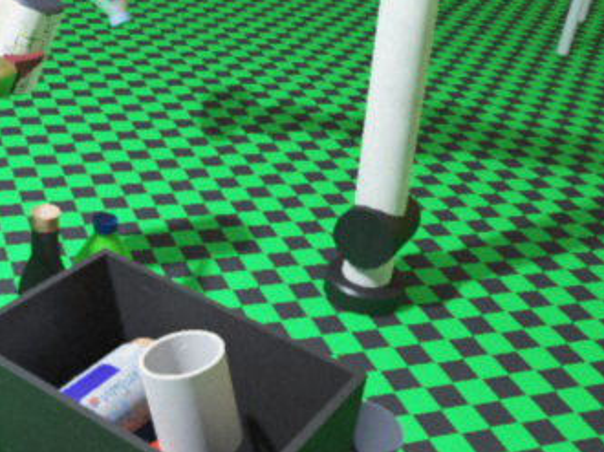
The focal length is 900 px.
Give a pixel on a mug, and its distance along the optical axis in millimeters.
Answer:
[191, 399], 708 millimeters

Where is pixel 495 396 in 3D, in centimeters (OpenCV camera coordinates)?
(23.8, 21.2, 114.8)

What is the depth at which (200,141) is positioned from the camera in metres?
1.675

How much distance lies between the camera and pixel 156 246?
133.3cm

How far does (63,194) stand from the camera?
1.425 metres

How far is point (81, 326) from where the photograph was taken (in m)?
0.898

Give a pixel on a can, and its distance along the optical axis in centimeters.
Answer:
[22, 22], 93.1 centimeters

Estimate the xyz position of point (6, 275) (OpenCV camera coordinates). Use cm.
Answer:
(-40.7, 6.8, 120.7)

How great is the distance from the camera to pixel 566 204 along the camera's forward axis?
1.664m

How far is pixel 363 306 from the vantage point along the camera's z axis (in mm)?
1245

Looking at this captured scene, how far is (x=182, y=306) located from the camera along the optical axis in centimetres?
86.1

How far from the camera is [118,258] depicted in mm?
883
